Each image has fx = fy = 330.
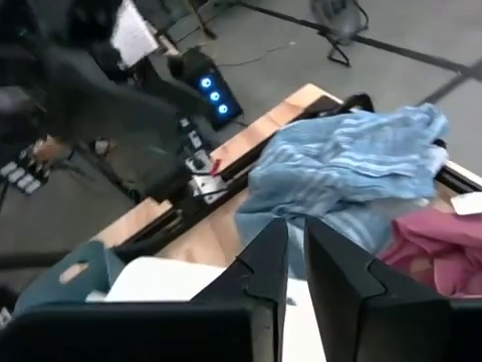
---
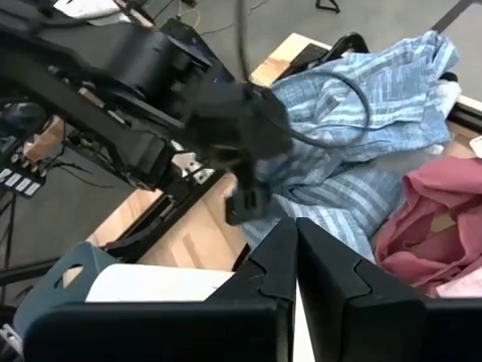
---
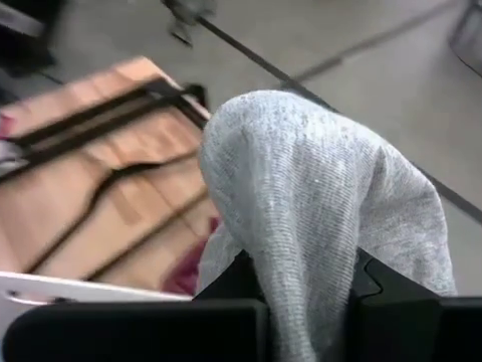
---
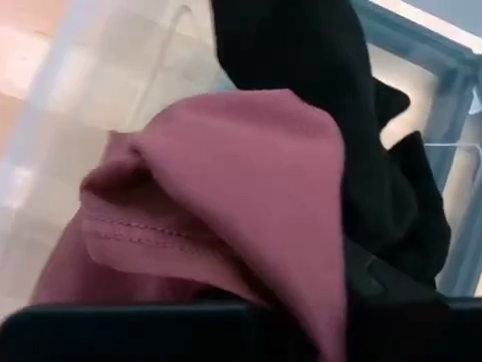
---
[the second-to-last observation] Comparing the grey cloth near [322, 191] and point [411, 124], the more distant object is point [411, 124].
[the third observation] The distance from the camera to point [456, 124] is 75 in.
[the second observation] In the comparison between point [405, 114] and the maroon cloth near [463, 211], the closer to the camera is the maroon cloth near [463, 211].
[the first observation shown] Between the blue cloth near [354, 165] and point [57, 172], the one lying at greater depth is point [57, 172].
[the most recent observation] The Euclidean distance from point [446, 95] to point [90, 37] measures 11 in.
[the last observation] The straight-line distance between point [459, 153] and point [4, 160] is 14 in.
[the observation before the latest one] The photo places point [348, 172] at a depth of 3 in.
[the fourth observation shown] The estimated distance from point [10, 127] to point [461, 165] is 14 in.
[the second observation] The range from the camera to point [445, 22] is 61 in.
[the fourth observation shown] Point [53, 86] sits 10 in from the camera.
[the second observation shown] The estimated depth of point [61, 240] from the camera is 98 in.
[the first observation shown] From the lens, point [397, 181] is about 18 in away.
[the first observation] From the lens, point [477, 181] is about 17 in away.
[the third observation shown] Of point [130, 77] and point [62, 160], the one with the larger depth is point [130, 77].
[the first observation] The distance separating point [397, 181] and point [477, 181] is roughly 5 in.
